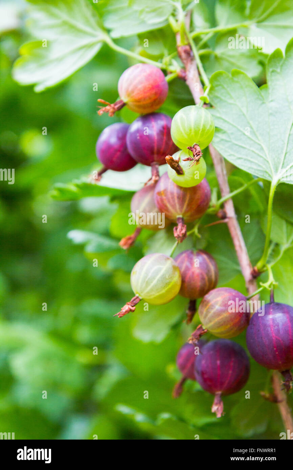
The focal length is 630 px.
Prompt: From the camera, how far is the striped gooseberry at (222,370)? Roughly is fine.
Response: 18 cm

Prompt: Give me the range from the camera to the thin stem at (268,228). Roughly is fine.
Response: 18 cm

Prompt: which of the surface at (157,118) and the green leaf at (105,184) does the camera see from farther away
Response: the green leaf at (105,184)

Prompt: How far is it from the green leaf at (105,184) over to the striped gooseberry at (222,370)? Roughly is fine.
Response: 8 cm

